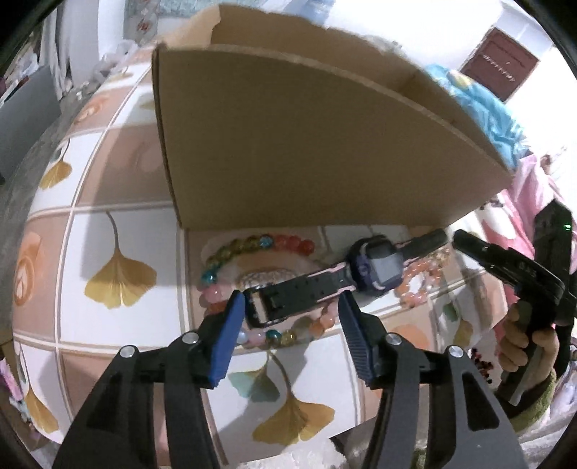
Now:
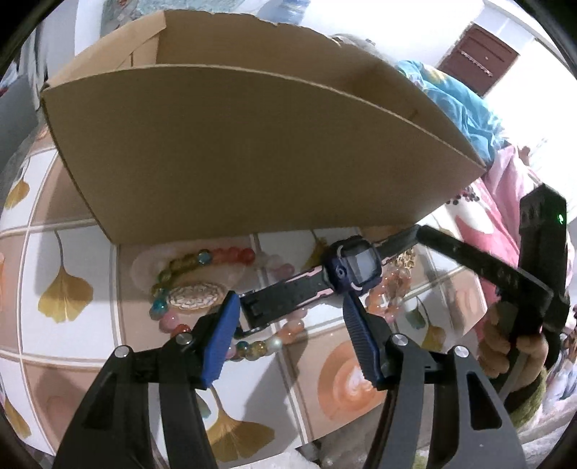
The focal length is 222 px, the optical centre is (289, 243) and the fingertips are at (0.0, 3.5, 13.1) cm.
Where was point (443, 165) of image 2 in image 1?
[472, 169]
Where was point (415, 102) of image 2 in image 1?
[445, 107]
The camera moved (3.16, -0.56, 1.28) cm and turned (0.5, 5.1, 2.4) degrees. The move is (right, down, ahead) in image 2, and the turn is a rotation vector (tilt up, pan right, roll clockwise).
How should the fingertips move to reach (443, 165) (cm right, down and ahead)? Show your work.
In image 1: (472, 169)
Lens distortion: too large to triangulate
Depth by eye ~ 11.1 cm
Right of the camera ~ 9.9 cm
Down from the camera ~ -5.0 cm
Offset = (right, down, depth) - fingertips = (9.9, -5.0, 11.1) - (0.0, 3.5, 13.1) = (9.9, -8.5, -2.0) cm
Between the fingers? no
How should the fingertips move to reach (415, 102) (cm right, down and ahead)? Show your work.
In image 1: (445, 107)
Lens distortion: too large to triangulate
Depth by eye ~ 18.6 cm
Right of the camera ~ 14.4 cm
Down from the camera ~ -16.1 cm
Offset = (right, down, depth) - fingertips = (14.4, -16.1, 18.6) - (0.0, 3.5, 13.1) = (14.4, -19.6, 5.5) cm
Between the fingers? no
